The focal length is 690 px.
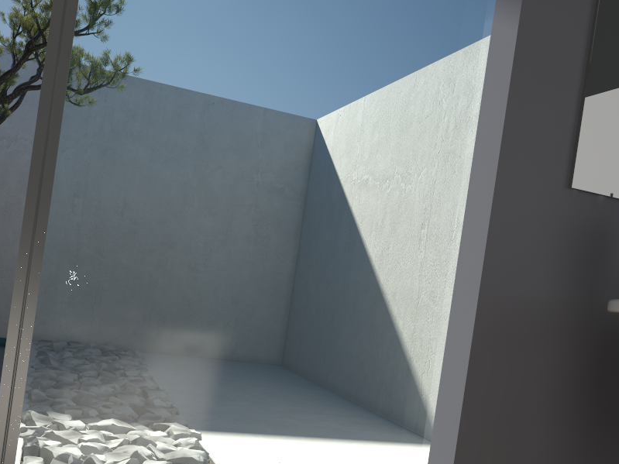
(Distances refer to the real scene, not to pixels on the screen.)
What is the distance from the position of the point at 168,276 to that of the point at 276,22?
554 millimetres

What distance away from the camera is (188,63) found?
4.44 feet

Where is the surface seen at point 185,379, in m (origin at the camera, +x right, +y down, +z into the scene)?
(-0.25, 0.29, 1.33)

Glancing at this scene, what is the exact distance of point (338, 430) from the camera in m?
1.44

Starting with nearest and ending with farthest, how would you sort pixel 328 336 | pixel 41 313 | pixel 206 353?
pixel 41 313 → pixel 206 353 → pixel 328 336

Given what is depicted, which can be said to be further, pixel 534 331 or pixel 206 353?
pixel 534 331

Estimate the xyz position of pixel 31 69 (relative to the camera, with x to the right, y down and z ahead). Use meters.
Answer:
(-2.67, -1.55, 6.74)

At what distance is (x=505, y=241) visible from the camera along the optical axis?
1.46m

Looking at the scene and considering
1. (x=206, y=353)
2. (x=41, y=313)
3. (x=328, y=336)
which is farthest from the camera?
(x=328, y=336)

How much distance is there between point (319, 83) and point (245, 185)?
27 centimetres

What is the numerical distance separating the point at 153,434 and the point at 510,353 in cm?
77

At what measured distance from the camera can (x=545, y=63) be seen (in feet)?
4.94

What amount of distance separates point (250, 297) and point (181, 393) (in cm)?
23

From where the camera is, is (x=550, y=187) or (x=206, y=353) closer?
(x=206, y=353)

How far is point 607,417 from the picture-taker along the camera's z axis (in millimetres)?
1554

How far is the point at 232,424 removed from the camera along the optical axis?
1365 millimetres

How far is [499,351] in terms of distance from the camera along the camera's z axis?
1454mm

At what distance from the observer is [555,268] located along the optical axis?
1507mm

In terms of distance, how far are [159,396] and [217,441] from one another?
0.15 metres

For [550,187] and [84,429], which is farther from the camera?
[550,187]

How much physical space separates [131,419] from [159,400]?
0.21 ft

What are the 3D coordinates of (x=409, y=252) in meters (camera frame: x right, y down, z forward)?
(0.22, 0.05, 1.51)

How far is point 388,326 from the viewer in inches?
58.7
